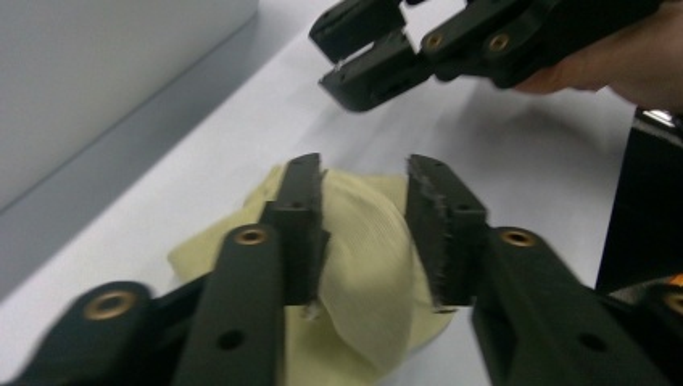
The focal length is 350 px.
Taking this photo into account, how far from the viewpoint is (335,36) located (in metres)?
0.150

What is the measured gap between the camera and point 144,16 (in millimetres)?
141

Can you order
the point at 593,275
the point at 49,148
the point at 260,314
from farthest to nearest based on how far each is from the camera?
the point at 593,275
the point at 49,148
the point at 260,314

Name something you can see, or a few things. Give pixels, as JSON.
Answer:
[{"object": "fabric", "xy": [360, 242]}]

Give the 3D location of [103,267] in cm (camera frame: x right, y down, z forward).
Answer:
(-9.3, 3.0, 13.6)

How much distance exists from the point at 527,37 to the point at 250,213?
11.4 cm

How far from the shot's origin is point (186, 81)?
7.30 inches

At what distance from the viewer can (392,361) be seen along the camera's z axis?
0.354 feet

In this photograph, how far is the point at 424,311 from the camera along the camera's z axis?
13.3 centimetres

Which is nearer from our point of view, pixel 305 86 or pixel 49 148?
pixel 49 148

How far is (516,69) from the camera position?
5.06 inches

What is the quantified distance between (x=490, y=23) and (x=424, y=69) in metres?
0.028

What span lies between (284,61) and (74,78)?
106 millimetres

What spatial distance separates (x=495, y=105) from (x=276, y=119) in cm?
13.3

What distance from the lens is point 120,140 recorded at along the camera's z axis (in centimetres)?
16.3

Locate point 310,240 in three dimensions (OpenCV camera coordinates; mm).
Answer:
(-6, 10, 76)

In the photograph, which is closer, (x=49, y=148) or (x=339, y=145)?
(x=49, y=148)

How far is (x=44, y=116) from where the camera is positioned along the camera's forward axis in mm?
128
